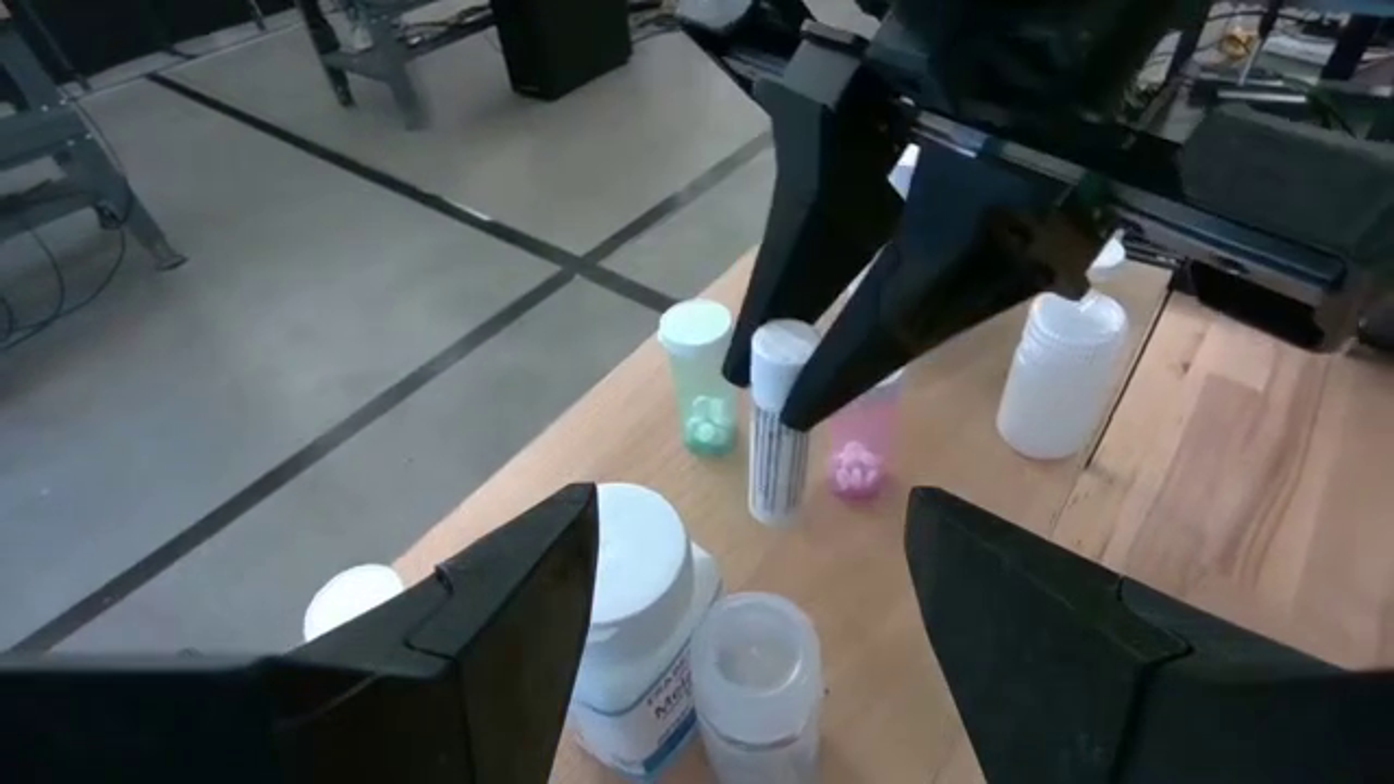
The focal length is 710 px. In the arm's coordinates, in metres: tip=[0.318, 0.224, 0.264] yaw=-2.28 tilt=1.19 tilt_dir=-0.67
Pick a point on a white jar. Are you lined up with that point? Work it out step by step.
White jar: at (643, 621)
Spot straight below the gripper: (781, 755)
Error right in the image ≈ -0.029 m
Error up in the image ≈ 0.015 m
Image right, in the arm's axes = (cos(yaw), sin(yaw)) = (cos(-2.28), sin(-2.28)) = (-0.651, -0.759)
Image up, in the arm's axes = (-sin(yaw), cos(yaw)) = (0.759, -0.651)
Move = error right × image right + error up × image up = -0.029 × (-0.651, -0.759) + 0.015 × (0.759, -0.651) = (0.030, 0.012) m
New position = tip + move = (0.318, 0.224) + (0.030, 0.012) = (0.348, 0.236) m
Length of the move = √(0.030² + 0.012²) = 0.032 m
Lined up (within 0.02 m)? 0.032 ≥ 0.02, so no
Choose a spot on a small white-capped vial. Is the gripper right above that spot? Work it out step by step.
Small white-capped vial: at (776, 445)
Spot straight below the gripper: (781, 755)
Error right in the image ≈ 0.006 m
Error up in the image ≈ 0.080 m
Image right, in the arm's axes = (cos(yaw), sin(yaw)) = (cos(-2.28), sin(-2.28)) = (-0.651, -0.759)
Image up, in the arm's axes = (-sin(yaw), cos(yaw)) = (0.759, -0.651)
Move = error right × image right + error up × image up = 0.006 × (-0.651, -0.759) + 0.080 × (0.759, -0.651) = (0.057, -0.057) m
New position = tip + move = (0.318, 0.224) + (0.057, -0.057) = (0.375, 0.167) m
Length of the move = √(0.057² + (-0.057)²) = 0.081 m
Lined up (within 0.02 m)? 0.081 ≥ 0.02, so no
